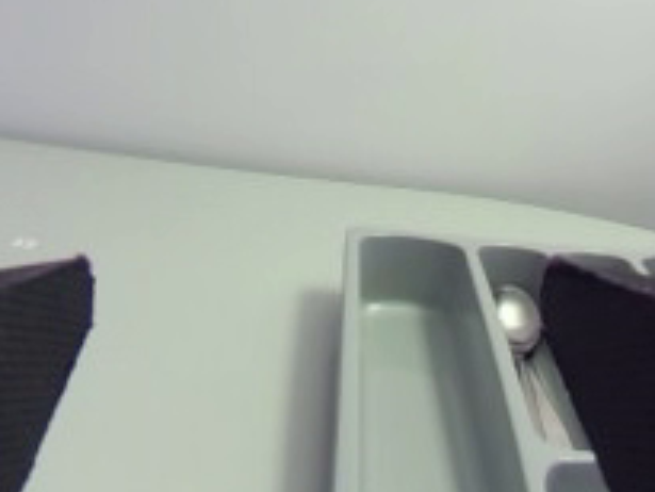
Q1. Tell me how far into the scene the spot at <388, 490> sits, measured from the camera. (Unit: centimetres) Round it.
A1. 35 cm

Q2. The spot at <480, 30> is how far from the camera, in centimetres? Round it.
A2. 76 cm

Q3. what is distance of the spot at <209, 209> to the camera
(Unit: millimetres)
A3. 686 mm

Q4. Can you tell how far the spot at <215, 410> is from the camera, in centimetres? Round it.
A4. 40 cm

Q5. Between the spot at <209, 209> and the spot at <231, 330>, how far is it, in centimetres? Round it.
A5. 22 cm

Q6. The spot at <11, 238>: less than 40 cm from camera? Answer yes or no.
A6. no

